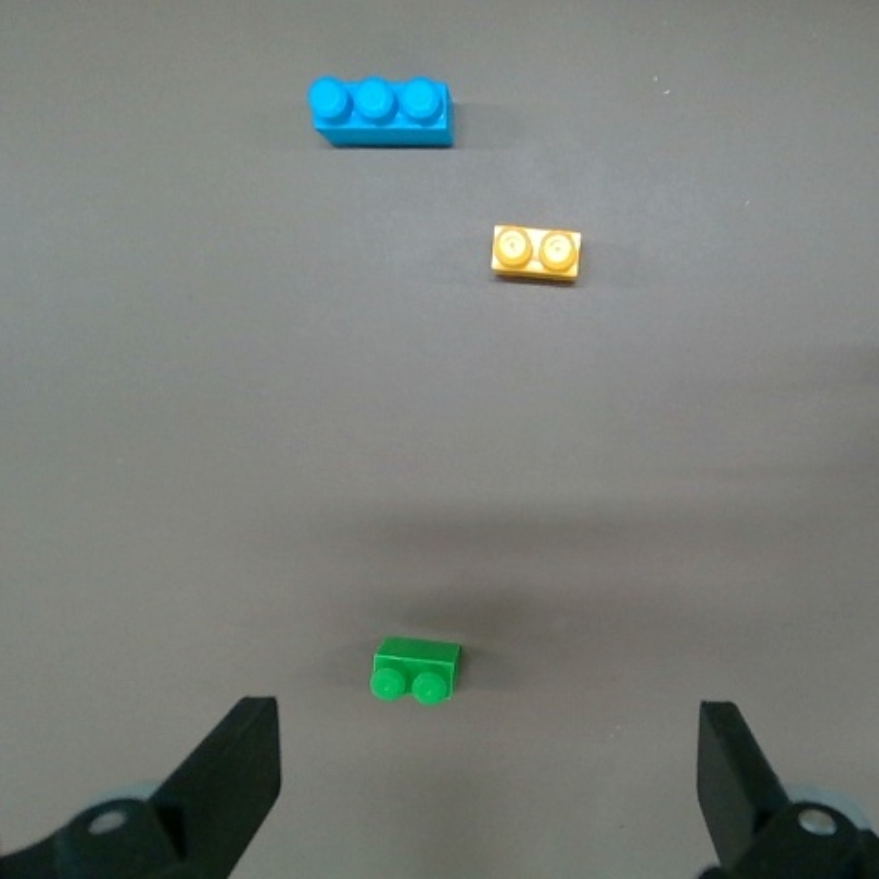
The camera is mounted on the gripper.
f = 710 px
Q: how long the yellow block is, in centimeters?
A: 6.0 centimetres.
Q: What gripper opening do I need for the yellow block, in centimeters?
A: 3.3 centimetres.
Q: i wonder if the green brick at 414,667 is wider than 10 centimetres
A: No.
